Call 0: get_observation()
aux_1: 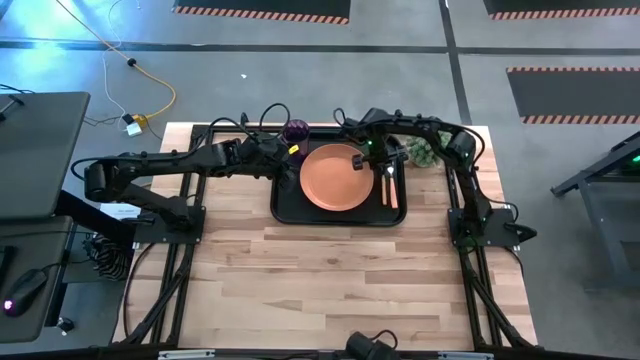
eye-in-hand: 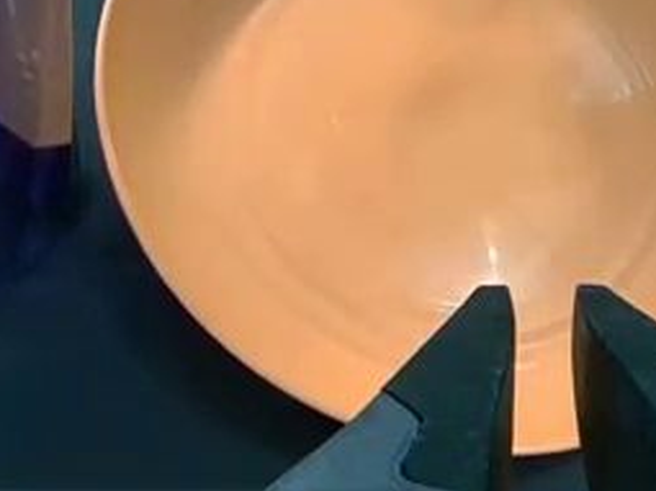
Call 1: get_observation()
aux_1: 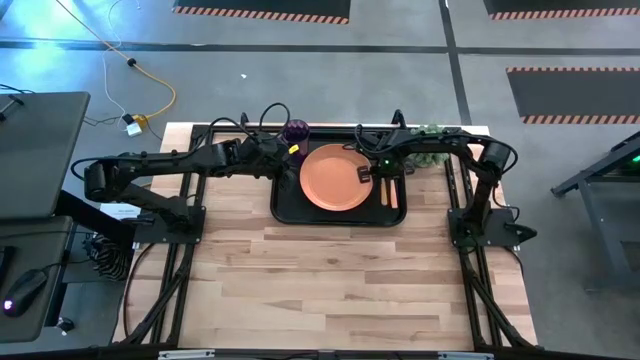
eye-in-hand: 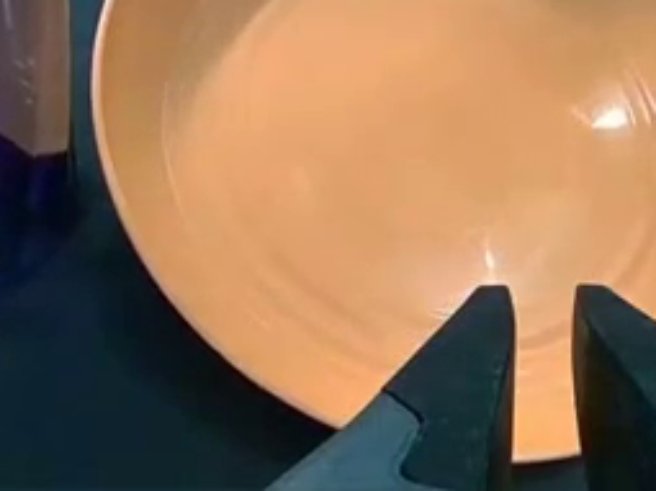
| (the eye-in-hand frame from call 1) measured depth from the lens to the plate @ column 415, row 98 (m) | 0.312 |
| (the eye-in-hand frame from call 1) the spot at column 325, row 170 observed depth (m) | 0.296 |
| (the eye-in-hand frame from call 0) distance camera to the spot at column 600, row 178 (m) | 0.308 |
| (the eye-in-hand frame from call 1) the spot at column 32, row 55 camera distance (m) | 0.179 |
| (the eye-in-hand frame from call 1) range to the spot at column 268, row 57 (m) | 0.308 |
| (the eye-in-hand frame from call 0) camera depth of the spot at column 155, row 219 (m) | 0.257 |
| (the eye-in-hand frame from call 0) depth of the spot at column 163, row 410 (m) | 0.265 |
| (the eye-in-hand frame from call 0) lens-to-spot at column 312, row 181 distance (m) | 0.292 |
